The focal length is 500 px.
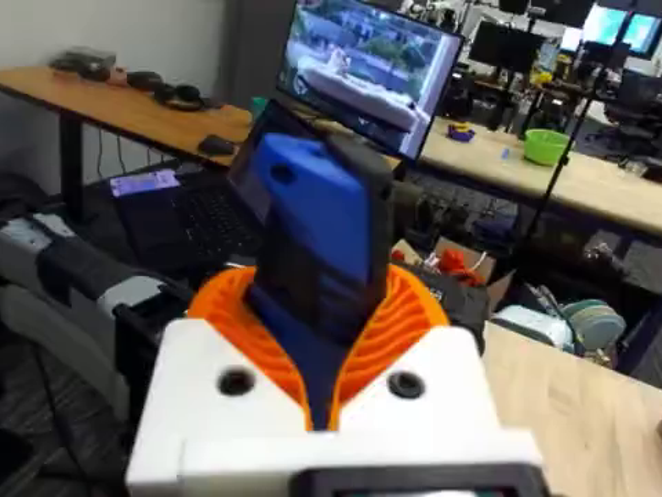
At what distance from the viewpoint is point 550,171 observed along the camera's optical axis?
2351 millimetres

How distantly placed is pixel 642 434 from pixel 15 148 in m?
2.496

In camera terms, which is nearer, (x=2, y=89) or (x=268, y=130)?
(x=268, y=130)

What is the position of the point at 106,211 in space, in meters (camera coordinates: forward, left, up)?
(2.600, 1.183, 0.193)

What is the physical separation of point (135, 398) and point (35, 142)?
2345mm

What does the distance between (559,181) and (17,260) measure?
85.21 inches

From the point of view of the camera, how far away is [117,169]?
9.363ft

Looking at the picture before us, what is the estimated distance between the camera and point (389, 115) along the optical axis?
1.487 m

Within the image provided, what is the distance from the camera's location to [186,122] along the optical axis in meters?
1.818

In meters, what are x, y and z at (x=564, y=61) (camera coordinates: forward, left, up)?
(5.244, -2.372, 1.908)

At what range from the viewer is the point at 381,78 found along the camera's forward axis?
1476 mm

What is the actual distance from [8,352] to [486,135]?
2420 millimetres

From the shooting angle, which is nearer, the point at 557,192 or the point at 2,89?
the point at 2,89

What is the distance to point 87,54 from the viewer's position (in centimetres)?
219.7

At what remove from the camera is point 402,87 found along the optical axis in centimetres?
143.9

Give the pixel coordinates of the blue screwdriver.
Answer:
(319, 249)

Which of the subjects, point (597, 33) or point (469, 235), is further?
point (597, 33)

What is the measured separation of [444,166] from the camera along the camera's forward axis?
6.838ft
